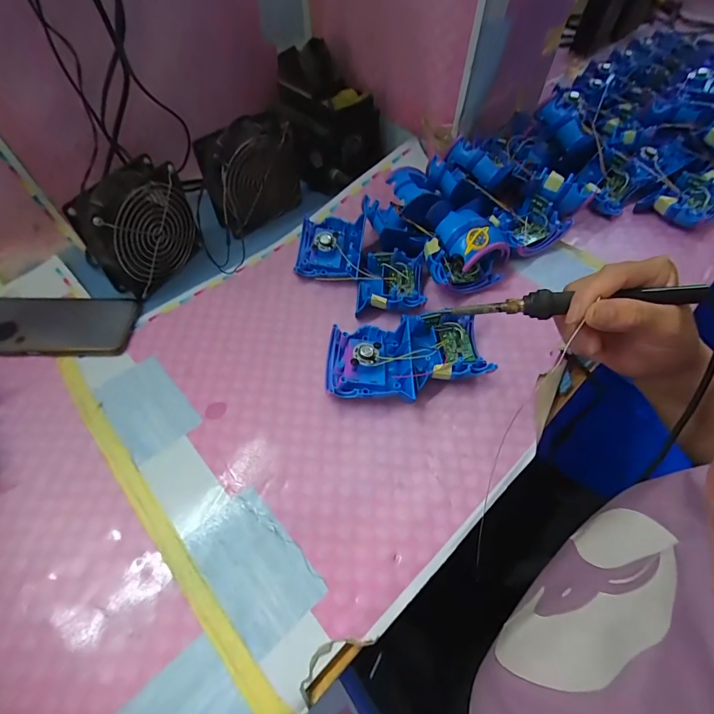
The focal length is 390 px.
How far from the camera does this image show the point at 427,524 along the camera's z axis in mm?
331

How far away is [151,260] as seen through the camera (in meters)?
0.451

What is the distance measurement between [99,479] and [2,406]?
0.140m

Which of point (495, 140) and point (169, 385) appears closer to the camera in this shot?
point (169, 385)

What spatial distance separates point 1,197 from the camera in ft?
1.541

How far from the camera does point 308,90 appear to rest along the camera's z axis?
53.2 cm

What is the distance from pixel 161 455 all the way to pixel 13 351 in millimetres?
216

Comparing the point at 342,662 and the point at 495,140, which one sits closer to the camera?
the point at 342,662

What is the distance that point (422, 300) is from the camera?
0.431 metres

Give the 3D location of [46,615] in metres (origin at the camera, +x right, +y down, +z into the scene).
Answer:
(-0.231, 0.192, 0.290)

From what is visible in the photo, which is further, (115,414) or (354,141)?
(354,141)

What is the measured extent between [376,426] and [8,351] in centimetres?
39.8

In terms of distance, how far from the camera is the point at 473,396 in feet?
1.313

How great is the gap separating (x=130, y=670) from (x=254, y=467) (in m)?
0.158

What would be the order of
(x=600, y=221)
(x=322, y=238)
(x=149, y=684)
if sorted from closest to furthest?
(x=149, y=684)
(x=322, y=238)
(x=600, y=221)

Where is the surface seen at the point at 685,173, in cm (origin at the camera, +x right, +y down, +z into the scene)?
(44.1, -24.7, 52.3)

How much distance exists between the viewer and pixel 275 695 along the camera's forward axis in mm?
269

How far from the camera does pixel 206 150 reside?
450 mm

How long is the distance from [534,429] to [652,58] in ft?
2.778

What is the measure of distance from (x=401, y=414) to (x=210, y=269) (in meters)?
0.298

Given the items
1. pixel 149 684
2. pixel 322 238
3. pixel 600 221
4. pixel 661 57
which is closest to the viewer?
pixel 149 684

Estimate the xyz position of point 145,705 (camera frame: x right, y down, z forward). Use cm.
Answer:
(-14.3, 23.5, 26.3)

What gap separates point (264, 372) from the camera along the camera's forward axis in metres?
0.414
